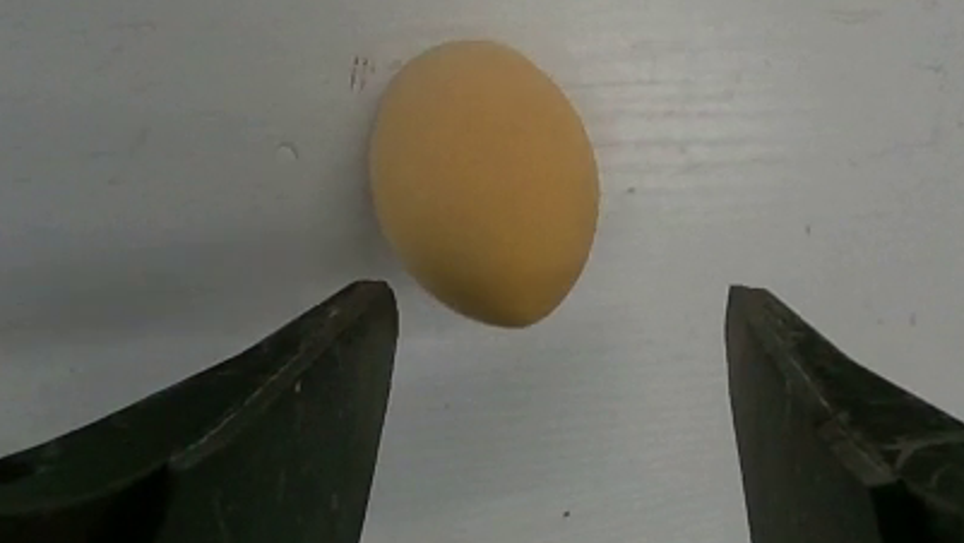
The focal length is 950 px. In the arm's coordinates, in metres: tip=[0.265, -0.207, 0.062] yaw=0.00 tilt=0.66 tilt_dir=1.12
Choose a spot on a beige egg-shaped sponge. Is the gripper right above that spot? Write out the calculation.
Beige egg-shaped sponge: pixel (484, 183)
Going straight down, the gripper lands at: (546, 291)
Offset right in the picture ≈ -0.009 m
Offset up in the picture ≈ 0.017 m
Picture right, in the arm's axes = (cos(yaw), sin(yaw)) = (cos(0.00), sin(0.00)) = (1.000, 0.000)
Picture up, in the arm's axes = (-sin(yaw), cos(yaw)) = (0.000, 1.000)
Move = offset right * picture right + offset up * picture up = -0.009 * (1.000, 0.000) + 0.017 * (0.000, 1.000) = (-0.009, 0.017) m
New position = tip + move = (0.265, -0.207) + (-0.009, 0.017) = (0.256, -0.190) m
Distance to move = sqrt((-0.009)^2 + 0.017^2) = 0.019 m
Lined up (within 0.02 m)? 0.019 < 0.02, so yes
